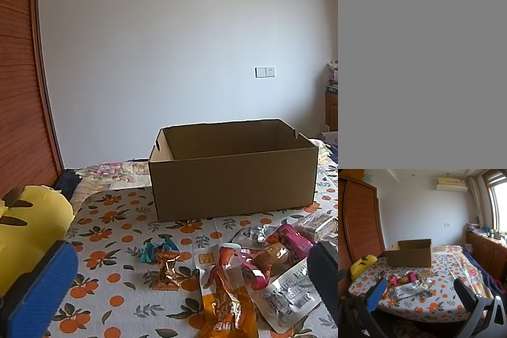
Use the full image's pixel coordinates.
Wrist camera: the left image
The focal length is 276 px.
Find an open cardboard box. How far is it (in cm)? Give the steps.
Pixel: (232, 181)
Opposite edges: (150, 176), (317, 159)
Apparent size = √((317 - 150)² + (176 - 159)²) = 168 px
Physical size ≈ 29.9 cm
Depth = focal length · physical size / apparent size = 276 · 29.9 / 168 = 49.1 cm
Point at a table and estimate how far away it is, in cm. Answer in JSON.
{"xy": [124, 298], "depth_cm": 32.9}
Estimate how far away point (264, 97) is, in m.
2.240
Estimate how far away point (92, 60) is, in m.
2.014
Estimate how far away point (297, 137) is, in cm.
54.9
